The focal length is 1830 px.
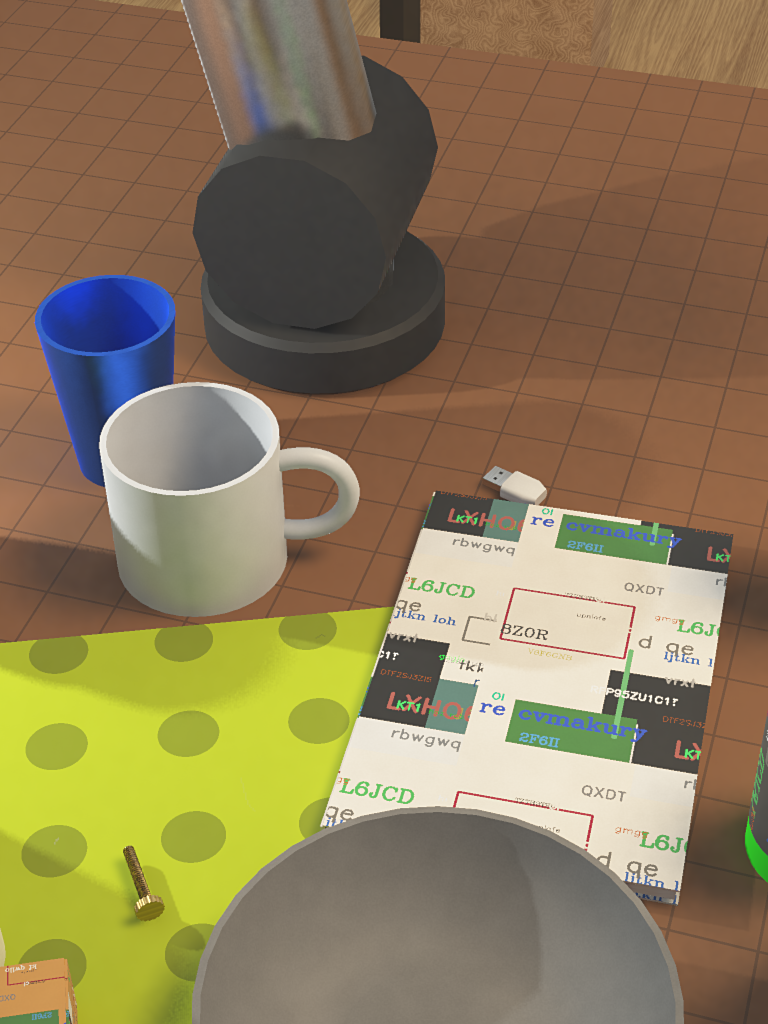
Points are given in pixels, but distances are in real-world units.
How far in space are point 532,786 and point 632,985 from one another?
11.4 centimetres

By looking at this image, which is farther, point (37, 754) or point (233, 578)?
point (233, 578)

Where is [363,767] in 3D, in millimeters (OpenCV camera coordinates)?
(-9, 110, 789)

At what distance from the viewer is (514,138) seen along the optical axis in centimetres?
120.5

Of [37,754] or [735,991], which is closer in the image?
[735,991]

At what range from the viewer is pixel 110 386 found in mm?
891

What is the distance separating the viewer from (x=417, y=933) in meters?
0.73

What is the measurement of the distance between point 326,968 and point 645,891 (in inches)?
5.31

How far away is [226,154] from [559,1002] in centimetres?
48.2

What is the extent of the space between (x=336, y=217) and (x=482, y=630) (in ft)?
0.76

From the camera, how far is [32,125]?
1.23 meters

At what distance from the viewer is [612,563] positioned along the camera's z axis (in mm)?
882

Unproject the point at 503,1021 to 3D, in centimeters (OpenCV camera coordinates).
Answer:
(4.6, 19.5, 70.0)

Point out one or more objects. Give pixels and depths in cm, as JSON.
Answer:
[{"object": "USB stick", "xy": [515, 486], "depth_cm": 92.9}, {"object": "bolt", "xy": [147, 901], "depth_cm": 73.5}]

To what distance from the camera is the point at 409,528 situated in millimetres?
919

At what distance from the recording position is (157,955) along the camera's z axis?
0.73 m

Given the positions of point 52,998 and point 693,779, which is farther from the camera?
point 693,779

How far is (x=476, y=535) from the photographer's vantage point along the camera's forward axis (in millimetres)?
899
